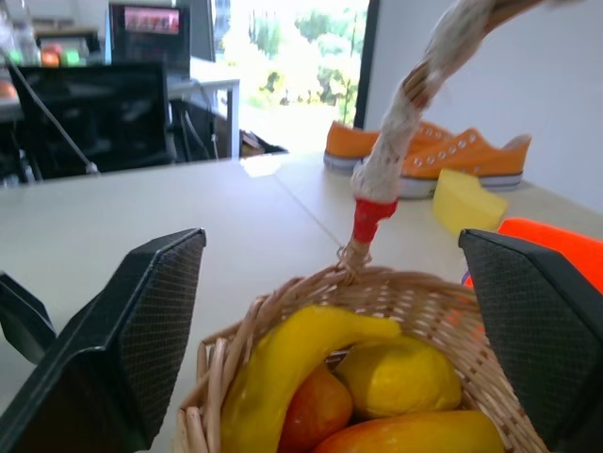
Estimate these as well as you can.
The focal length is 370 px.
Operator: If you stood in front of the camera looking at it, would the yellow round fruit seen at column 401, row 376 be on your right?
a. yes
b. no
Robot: b
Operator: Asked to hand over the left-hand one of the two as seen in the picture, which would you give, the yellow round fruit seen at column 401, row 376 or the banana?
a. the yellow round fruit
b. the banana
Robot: b
